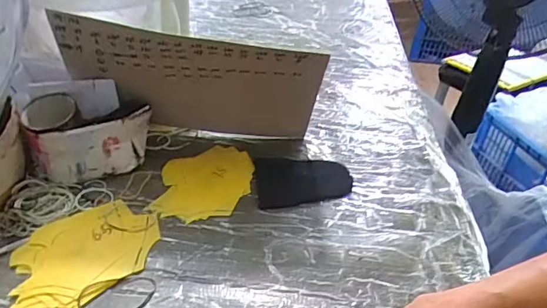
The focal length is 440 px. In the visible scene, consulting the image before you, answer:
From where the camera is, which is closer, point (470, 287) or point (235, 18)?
point (470, 287)

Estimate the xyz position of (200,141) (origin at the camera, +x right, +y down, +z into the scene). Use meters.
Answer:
(-0.104, -0.018, 0.630)

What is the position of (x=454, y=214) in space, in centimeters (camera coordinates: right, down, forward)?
(21.7, 7.2, 52.9)

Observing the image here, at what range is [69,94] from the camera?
0.542 metres

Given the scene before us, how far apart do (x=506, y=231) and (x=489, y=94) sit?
0.942 feet

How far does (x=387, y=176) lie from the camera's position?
58.5cm

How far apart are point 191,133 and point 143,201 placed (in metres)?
0.147

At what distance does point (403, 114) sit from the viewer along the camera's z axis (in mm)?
718

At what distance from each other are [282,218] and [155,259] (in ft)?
0.491

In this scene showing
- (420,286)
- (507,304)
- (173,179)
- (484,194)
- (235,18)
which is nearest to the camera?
(507,304)

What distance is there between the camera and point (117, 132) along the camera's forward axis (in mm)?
545

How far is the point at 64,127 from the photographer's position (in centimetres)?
51.5

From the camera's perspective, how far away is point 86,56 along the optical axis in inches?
20.30

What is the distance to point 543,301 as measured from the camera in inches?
13.30

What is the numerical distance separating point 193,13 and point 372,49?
419 millimetres

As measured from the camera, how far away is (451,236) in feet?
1.638

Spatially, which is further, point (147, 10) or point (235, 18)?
point (235, 18)

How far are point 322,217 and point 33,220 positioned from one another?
323 millimetres

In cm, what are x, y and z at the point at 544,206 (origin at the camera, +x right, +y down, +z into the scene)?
(51.1, 9.8, 83.2)

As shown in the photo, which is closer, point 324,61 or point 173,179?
point 324,61

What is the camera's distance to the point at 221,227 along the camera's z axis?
49.8 cm

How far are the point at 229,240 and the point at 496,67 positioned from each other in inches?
27.46

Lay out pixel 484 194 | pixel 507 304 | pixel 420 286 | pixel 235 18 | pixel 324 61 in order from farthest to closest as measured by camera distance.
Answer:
1. pixel 235 18
2. pixel 484 194
3. pixel 324 61
4. pixel 420 286
5. pixel 507 304
